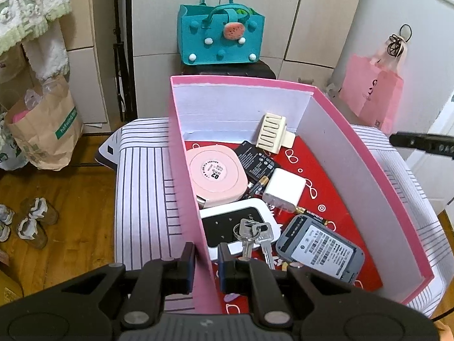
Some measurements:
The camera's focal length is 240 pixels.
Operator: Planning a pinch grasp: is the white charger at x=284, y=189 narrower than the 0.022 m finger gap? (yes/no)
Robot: no
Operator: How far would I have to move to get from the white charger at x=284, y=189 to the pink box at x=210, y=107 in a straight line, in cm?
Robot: 14.0
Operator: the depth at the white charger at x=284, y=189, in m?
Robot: 0.274
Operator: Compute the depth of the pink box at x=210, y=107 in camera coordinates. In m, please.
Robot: 0.298
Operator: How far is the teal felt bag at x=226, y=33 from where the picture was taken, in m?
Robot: 0.672
